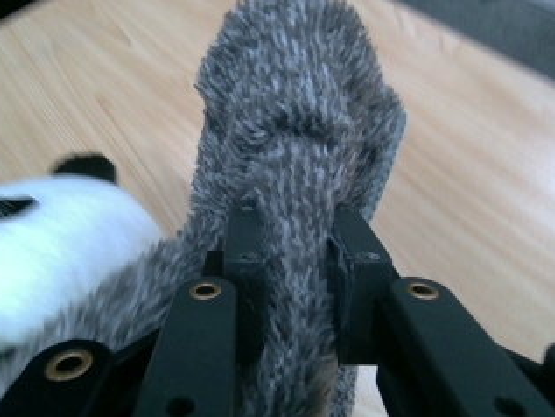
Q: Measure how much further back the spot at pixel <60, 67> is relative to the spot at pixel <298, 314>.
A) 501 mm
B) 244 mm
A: B
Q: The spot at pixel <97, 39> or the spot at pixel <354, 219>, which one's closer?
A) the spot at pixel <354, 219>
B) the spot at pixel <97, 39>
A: A
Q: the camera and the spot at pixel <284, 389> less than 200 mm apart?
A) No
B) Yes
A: B
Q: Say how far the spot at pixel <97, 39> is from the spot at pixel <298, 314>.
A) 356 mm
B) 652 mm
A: A
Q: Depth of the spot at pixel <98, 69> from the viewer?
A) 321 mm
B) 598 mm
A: A
